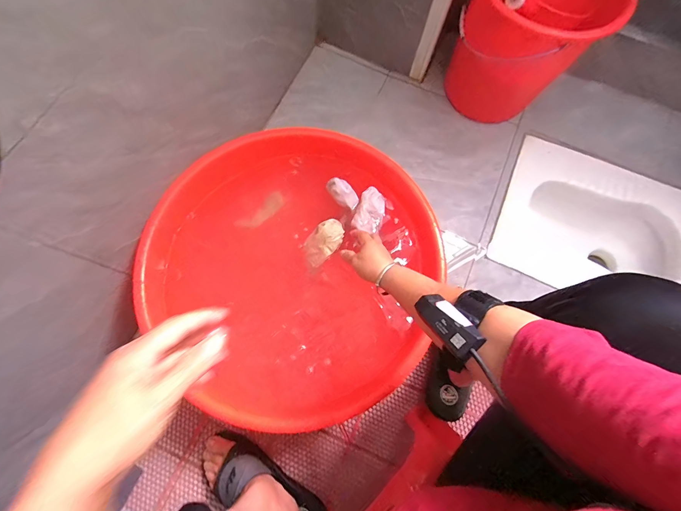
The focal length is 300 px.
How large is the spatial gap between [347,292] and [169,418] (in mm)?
391

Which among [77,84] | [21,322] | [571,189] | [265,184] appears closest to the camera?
[77,84]

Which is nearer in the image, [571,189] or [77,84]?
[77,84]

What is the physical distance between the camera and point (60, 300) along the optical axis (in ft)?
1.540

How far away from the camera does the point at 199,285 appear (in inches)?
23.87

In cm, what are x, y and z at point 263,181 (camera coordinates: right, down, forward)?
(-16.9, -16.3, 65.9)

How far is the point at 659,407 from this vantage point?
0.608 feet

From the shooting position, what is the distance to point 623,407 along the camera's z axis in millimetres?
196

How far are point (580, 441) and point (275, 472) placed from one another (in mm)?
533

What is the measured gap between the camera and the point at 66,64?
33.9cm

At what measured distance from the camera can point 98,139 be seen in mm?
403

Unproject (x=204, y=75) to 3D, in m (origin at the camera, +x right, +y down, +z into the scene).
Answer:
(-0.256, -0.337, 0.564)

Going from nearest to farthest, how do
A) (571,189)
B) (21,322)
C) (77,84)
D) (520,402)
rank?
1. (520,402)
2. (77,84)
3. (21,322)
4. (571,189)

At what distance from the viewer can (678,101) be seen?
3.067 ft

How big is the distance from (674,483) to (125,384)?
0.324 metres

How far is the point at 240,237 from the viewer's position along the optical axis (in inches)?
26.15

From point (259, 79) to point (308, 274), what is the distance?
1.643ft

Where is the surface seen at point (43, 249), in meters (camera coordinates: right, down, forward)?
(-0.393, -0.008, 0.396)

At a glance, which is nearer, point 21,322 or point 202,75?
point 21,322

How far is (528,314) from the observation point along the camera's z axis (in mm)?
308

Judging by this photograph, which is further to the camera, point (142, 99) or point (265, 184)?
point (265, 184)

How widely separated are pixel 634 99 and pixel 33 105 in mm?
1337

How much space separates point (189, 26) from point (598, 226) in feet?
3.615
